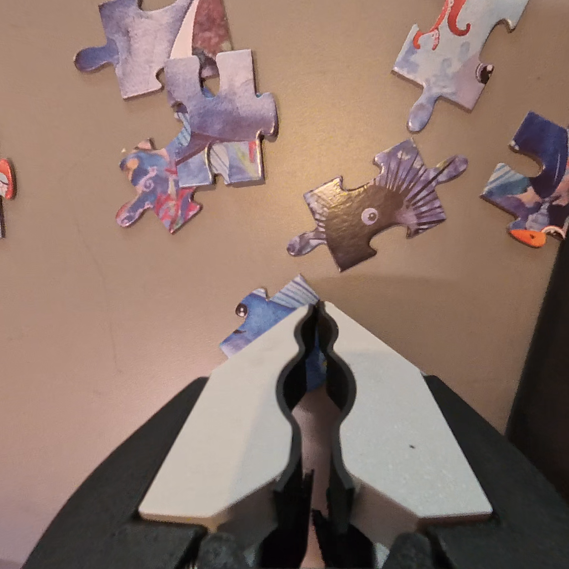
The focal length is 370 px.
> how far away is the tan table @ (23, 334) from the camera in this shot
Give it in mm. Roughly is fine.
about 172 mm
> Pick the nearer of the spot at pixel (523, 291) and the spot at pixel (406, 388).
the spot at pixel (406, 388)
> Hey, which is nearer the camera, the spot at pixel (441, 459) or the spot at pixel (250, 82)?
the spot at pixel (441, 459)
